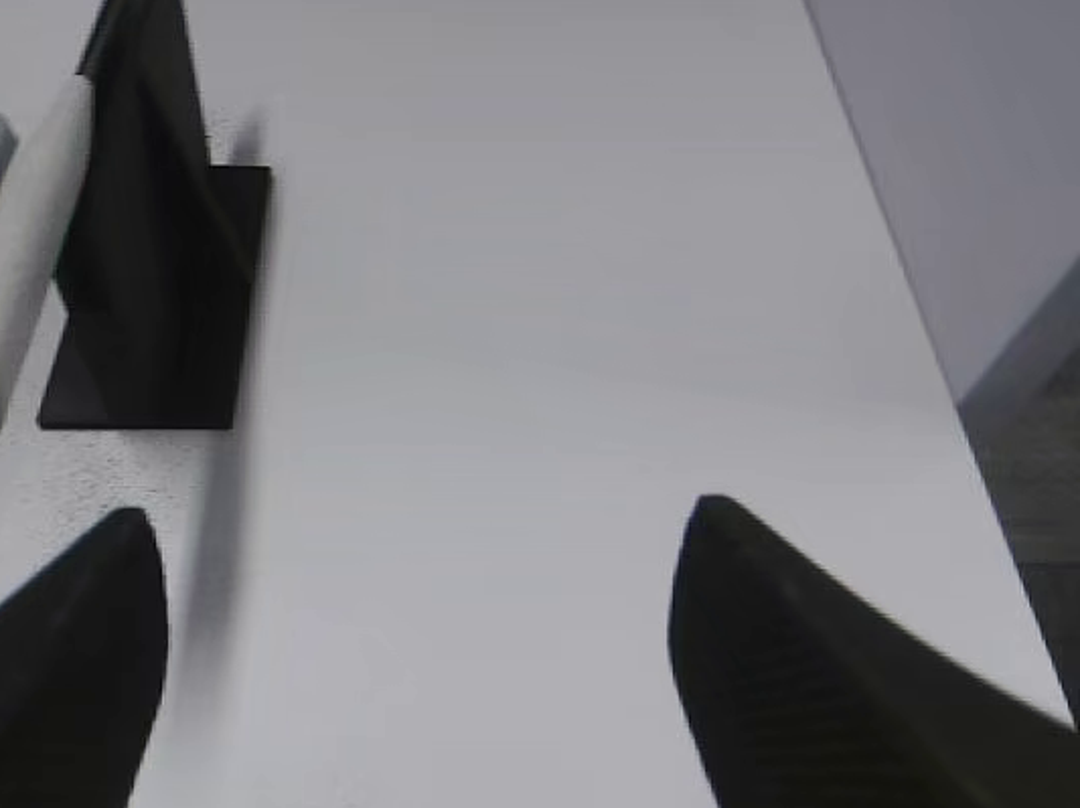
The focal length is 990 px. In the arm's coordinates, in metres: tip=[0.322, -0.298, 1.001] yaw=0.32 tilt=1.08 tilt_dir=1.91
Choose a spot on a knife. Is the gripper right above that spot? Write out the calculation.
Knife: pixel (13, 272)
Going straight down, the gripper lands: below the picture
Gap right in the picture ~ -0.110 m
Gap up in the picture ~ 0.133 m
Picture right, in the arm's axes = (cos(yaw), sin(yaw)) = (cos(0.32), sin(0.32)) = (0.949, 0.315)
Picture up, in the arm's axes = (-sin(yaw), cos(yaw)) = (-0.315, 0.949)
Move = gap right * picture right + gap up * picture up = -0.110 * (0.949, 0.315) + 0.133 * (-0.315, 0.949) = (-0.146, 0.092) m
Goal = tip + move = (0.322, -0.298) + (-0.146, 0.092) = (0.176, -0.206) m
Length of the move = sqrt((-0.146)**2 + 0.092**2) = 0.173 m
Lined up (within 0.02 m)? 0.173 >= 0.02, so no
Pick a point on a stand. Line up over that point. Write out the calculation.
Stand: pixel (159, 233)
Going straight down, the gripper lands: below the picture
Gap right in the picture ~ -0.106 m
Gap up in the picture ~ 0.235 m
Picture right, in the arm's axes = (cos(yaw), sin(yaw)) = (cos(0.32), sin(0.32)) = (0.949, 0.315)
Picture up, in the arm's axes = (-sin(yaw), cos(yaw)) = (-0.315, 0.949)
Move = gap right * picture right + gap up * picture up = -0.106 * (0.949, 0.315) + 0.235 * (-0.315, 0.949) = (-0.175, 0.190) m
Goal = tip + move = (0.322, -0.298) + (-0.175, 0.190) = (0.147, -0.108) m
Length of the move = sqrt((-0.175)**2 + 0.190**2) = 0.258 m
Lined up already (within 0.02 m)? 0.258 >= 0.02, so no
